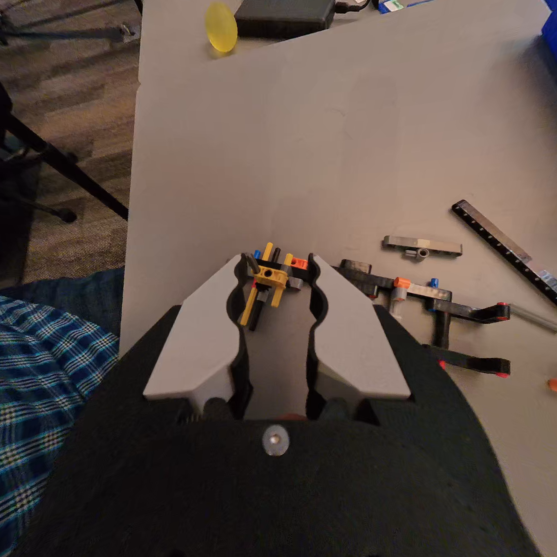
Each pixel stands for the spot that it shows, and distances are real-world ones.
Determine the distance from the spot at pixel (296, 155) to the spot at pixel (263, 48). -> 7.2 inches
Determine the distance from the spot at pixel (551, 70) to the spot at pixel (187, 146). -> 14.4 inches
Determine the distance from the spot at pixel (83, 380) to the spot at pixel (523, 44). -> 20.4 inches
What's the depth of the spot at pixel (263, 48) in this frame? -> 11.6 inches
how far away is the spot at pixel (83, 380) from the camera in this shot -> 7.3 inches
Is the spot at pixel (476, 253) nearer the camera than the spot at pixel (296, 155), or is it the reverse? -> the spot at pixel (476, 253)
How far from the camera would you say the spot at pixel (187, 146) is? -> 10.1 inches
